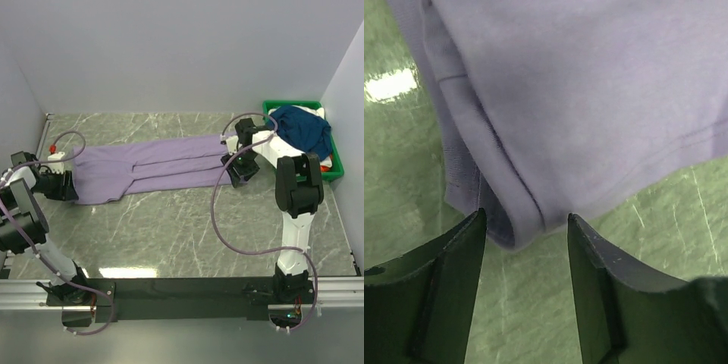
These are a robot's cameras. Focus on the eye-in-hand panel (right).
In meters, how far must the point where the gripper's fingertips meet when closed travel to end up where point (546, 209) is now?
0.01

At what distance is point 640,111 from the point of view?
0.16 m

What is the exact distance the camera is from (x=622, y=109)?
153 millimetres

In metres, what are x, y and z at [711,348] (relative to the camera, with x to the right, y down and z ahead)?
(0.018, 0.018, 0.033)

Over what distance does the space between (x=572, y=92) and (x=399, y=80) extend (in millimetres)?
81

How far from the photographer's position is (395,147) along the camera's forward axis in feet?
0.47

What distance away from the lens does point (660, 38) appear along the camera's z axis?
14.8 cm

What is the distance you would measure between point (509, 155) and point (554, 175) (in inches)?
1.00

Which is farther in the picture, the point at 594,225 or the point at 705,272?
the point at 705,272

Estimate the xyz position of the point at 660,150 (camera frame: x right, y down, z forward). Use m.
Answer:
(0.066, -0.018, 0.173)

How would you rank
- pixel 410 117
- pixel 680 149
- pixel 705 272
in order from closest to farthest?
1. pixel 410 117
2. pixel 680 149
3. pixel 705 272

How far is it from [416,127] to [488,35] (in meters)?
0.06

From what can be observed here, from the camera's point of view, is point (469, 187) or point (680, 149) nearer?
point (469, 187)

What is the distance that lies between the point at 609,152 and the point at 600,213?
39 mm

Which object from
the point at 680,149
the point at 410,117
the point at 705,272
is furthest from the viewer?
the point at 705,272

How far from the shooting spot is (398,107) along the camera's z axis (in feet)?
0.46

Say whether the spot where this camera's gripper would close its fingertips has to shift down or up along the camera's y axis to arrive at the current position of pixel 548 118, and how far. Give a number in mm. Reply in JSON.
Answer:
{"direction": "up", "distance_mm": 49}

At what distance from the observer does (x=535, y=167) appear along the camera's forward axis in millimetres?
148

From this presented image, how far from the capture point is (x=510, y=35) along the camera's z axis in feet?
0.42

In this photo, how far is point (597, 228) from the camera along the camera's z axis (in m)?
0.19

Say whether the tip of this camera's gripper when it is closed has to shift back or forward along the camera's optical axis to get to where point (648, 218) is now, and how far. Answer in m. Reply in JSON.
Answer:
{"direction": "forward", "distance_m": 0.051}

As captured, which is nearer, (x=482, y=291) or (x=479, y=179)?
(x=479, y=179)

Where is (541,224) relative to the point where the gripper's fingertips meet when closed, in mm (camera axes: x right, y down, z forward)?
(8, 4, 9)

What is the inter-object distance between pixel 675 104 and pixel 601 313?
0.13 meters

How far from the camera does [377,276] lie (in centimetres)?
6.7

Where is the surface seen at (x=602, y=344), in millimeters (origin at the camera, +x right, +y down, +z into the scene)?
(14, 39, 71)

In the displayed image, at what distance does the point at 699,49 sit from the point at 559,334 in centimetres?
19.6
